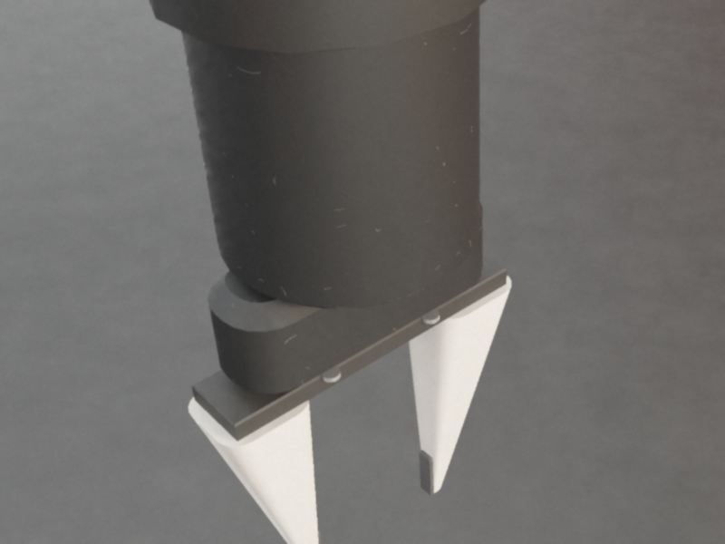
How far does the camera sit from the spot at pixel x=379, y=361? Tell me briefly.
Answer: Roughly 103 centimetres.
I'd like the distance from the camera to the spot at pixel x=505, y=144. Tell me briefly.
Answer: Roughly 142 centimetres from the viewpoint.
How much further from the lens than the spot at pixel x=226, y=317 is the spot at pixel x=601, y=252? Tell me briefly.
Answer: The spot at pixel x=601, y=252 is farther by 92 centimetres.
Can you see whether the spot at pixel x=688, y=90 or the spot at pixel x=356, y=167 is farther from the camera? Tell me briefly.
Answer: That's the spot at pixel x=688, y=90.
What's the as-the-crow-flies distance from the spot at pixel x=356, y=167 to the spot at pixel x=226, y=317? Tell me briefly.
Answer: Around 6 centimetres, point to point.
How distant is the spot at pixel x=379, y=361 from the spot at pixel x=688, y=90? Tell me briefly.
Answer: The distance is about 77 centimetres.
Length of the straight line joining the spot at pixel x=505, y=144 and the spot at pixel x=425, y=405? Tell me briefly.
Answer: Close to 111 centimetres.
